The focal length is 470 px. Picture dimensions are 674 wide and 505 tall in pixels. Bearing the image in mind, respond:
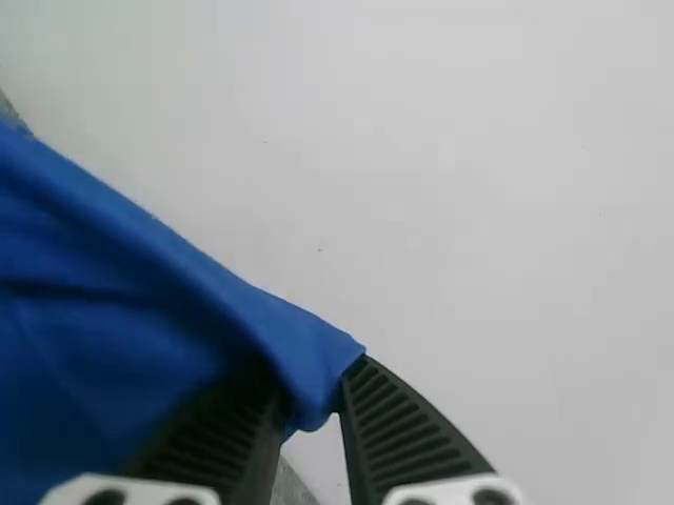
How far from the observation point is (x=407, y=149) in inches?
12.46

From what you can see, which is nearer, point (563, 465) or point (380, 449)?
point (380, 449)

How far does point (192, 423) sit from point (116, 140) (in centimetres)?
29.5

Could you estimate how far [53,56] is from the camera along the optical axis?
0.325 metres

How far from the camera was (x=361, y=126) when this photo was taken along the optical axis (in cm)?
31.7

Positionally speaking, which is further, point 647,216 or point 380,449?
point 647,216

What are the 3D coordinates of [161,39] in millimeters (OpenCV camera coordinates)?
(-125, -144, 321)

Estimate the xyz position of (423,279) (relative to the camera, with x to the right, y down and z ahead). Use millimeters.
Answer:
(52, 18, 325)

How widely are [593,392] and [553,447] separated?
0.154ft

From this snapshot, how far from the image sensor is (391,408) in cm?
9.6

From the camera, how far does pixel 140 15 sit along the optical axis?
32.1cm

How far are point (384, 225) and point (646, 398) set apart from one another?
21.2 centimetres

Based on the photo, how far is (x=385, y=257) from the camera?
1.071 feet

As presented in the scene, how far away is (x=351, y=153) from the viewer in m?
0.320

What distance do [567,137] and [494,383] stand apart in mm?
171

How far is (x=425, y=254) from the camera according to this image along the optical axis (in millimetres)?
323

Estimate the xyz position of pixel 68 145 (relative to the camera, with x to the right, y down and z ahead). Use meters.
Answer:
(-0.192, -0.074, 0.329)

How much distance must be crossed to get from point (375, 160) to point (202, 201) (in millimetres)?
123

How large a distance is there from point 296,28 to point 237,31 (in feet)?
0.130

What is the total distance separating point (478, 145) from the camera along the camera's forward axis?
12.29 inches
